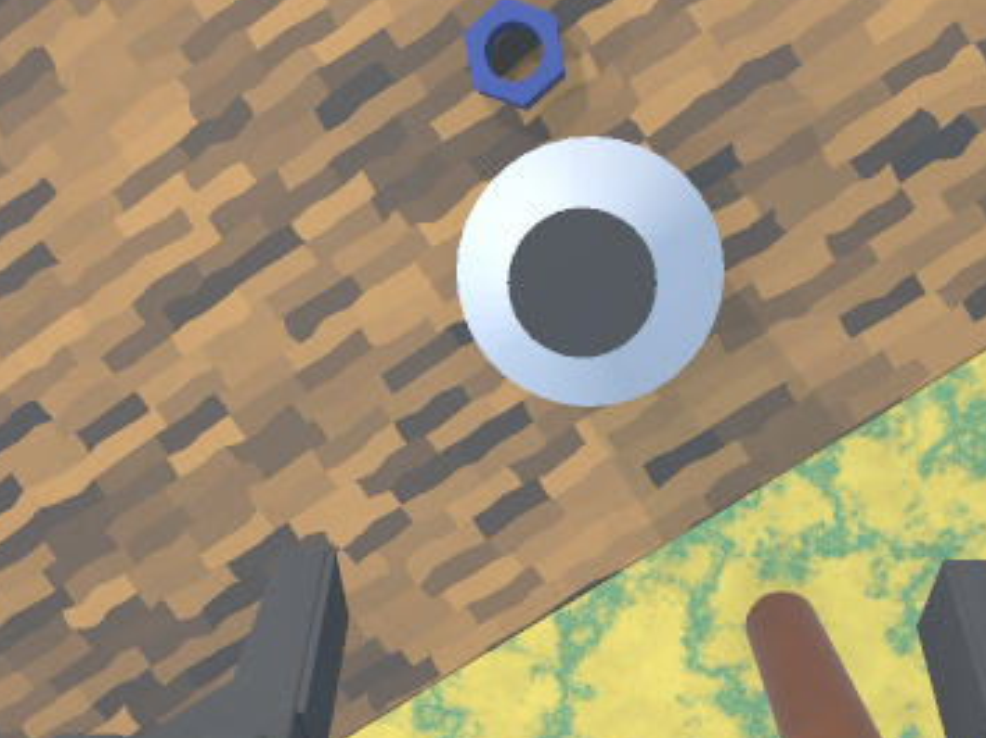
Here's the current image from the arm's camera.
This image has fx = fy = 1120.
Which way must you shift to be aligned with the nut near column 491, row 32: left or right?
left

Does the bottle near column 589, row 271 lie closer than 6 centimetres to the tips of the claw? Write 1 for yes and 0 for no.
0

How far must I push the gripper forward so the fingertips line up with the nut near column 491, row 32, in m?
0.287 metres

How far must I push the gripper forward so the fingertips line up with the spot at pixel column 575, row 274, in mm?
97 millimetres

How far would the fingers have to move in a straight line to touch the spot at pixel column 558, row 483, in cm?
29.1 centimetres

